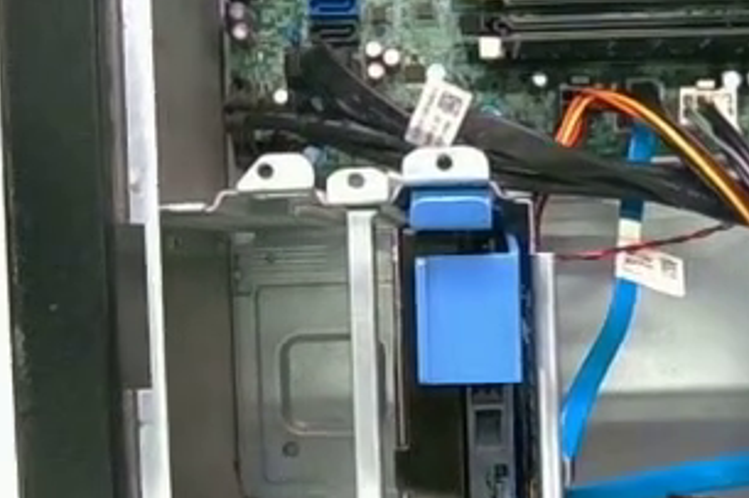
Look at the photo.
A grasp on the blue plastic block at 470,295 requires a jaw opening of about 21 mm.
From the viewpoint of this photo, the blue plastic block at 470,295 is 198 mm away.
